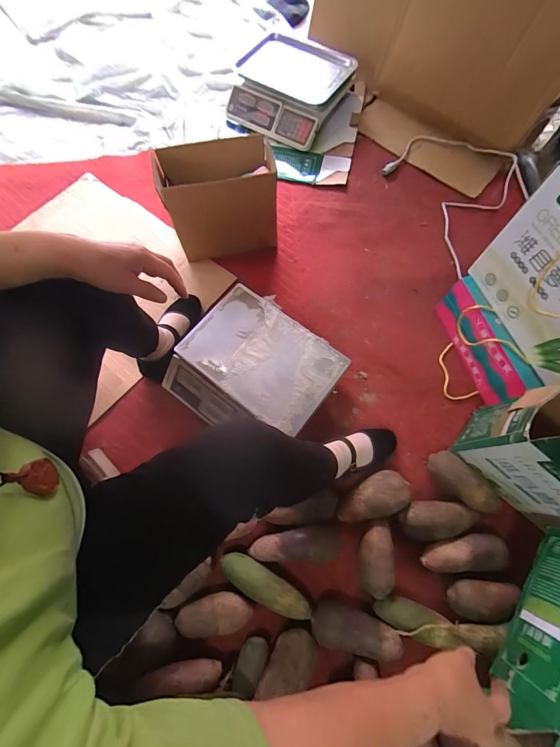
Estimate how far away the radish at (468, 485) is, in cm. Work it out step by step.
Edges: (428, 457), (499, 509)
Actual size: about 19.2 cm
Size in the image = sqrt((499 - 428)^2 + (509 - 457)^2) = 88 px
Focal length: about 320 px
Distance from the camera = focal length * actual size / size in the image = 320 * 19.2 / 88 = 69.8 cm
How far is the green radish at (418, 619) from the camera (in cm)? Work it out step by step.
Edges: (374, 602), (464, 645)
Actual size: about 18.7 cm
Size in the image = sqrt((464 - 374)^2 + (645 - 602)^2) = 100 px
Distance from the camera = focal length * actual size / size in the image = 320 * 18.7 / 100 = 59.8 cm
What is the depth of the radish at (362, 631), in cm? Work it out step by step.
Edges: (311, 620), (403, 645)
Actual size: about 17.7 cm
Size in the image = sqrt((403 - 311)^2 + (645 - 620)^2) = 95 px
Distance from the camera = focal length * actual size / size in the image = 320 * 17.7 / 95 = 59.6 cm
